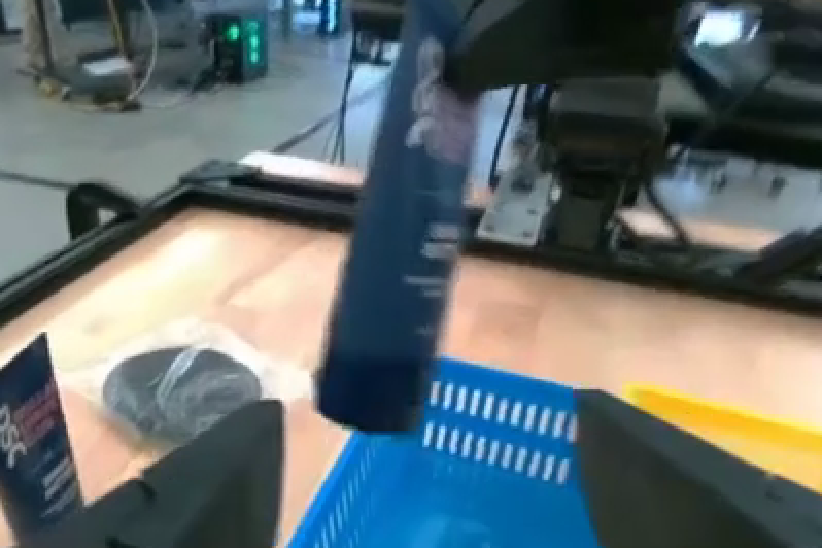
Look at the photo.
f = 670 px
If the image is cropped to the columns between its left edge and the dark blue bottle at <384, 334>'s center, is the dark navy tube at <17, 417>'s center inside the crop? Yes
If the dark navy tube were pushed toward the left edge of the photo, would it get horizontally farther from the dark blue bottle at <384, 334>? Yes
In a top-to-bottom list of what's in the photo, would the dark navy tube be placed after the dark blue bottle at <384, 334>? Yes
